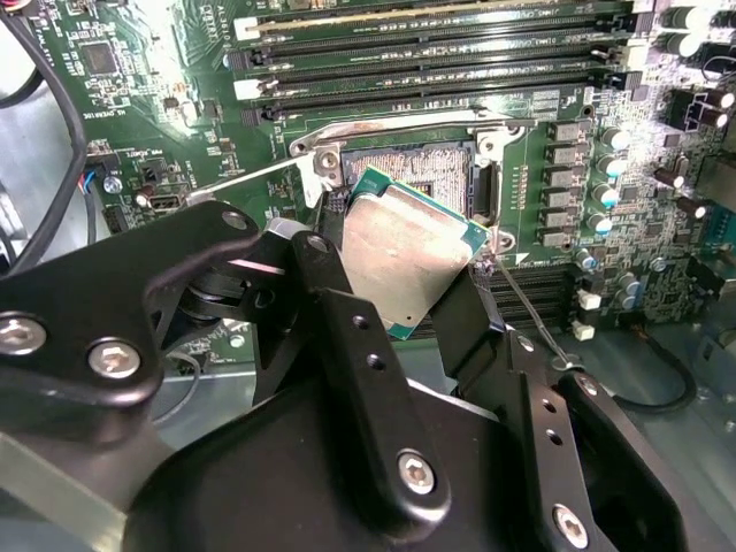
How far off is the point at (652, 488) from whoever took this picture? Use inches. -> 3.5 inches.
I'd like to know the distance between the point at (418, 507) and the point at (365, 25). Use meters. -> 0.171 meters.
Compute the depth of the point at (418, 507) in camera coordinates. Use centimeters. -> 6.1 centimeters.
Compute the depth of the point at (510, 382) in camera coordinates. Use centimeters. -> 10.5 centimeters.
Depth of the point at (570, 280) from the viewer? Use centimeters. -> 23.1 centimeters.
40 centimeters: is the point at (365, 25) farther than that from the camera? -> Nope.
